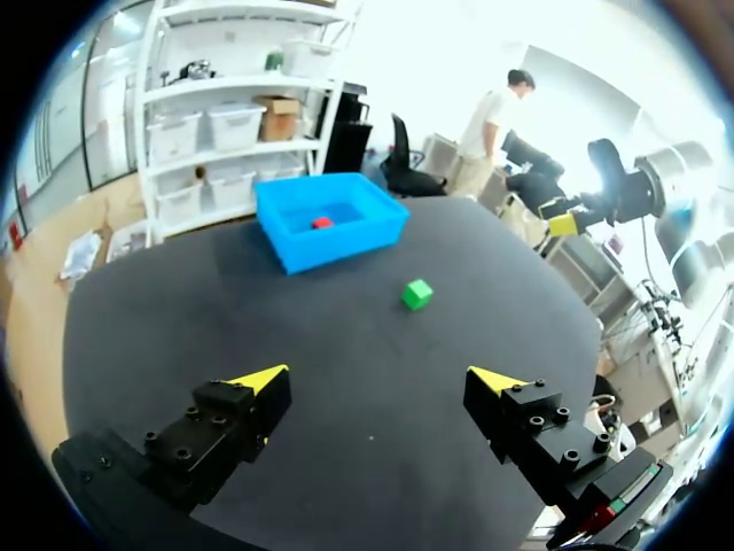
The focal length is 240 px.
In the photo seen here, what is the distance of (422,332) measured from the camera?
13.21 inches

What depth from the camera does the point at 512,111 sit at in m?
1.111

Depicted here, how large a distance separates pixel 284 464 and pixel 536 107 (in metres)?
3.280

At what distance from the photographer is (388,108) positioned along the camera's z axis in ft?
5.972

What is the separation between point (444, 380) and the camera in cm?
29.0

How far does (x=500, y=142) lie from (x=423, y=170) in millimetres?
1265

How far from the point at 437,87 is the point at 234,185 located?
2156mm

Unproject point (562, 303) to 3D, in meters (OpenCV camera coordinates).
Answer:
(0.518, 0.063, 0.531)

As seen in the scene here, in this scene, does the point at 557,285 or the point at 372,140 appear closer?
the point at 557,285

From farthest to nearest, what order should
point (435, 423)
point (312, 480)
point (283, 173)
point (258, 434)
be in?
1. point (283, 173)
2. point (435, 423)
3. point (312, 480)
4. point (258, 434)

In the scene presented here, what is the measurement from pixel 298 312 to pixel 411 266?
0.221m

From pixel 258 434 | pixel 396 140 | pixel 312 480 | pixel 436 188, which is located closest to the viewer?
pixel 258 434

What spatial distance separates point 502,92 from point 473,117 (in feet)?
1.117

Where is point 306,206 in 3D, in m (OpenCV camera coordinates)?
(-0.140, -0.149, 0.452)

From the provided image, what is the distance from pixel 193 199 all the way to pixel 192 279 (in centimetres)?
119.1

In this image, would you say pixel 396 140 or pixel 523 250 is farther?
pixel 396 140

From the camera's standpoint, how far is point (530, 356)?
36.1 cm

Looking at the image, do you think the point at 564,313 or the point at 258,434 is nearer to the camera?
the point at 258,434

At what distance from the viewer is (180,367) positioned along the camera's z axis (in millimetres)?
189

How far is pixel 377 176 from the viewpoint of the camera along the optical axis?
1.929 m

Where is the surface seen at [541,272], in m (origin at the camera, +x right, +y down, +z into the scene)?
(0.494, -0.025, 0.607)

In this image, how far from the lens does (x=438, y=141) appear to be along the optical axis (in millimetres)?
2223

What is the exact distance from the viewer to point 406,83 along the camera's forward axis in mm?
1691
